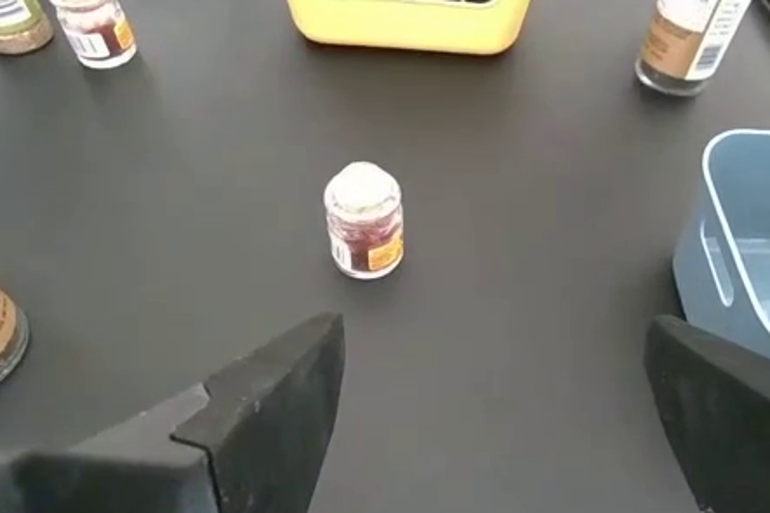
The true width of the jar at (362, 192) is 3.9 cm.
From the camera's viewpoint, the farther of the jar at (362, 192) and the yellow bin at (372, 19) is the yellow bin.
